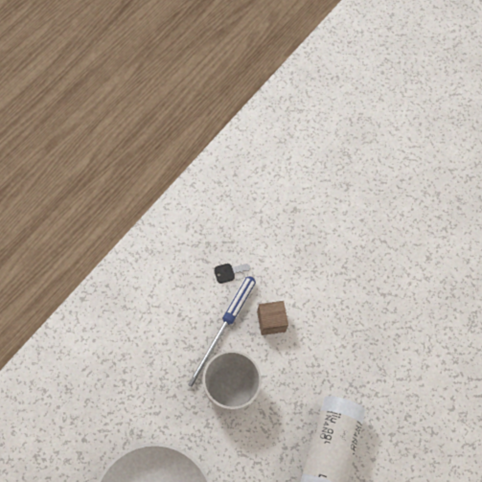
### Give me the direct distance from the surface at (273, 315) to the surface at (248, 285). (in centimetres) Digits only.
5

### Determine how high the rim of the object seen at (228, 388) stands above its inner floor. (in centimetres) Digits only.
4

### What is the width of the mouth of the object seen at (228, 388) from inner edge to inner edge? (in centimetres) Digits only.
5

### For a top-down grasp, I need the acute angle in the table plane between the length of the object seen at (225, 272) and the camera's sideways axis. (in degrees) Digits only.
17

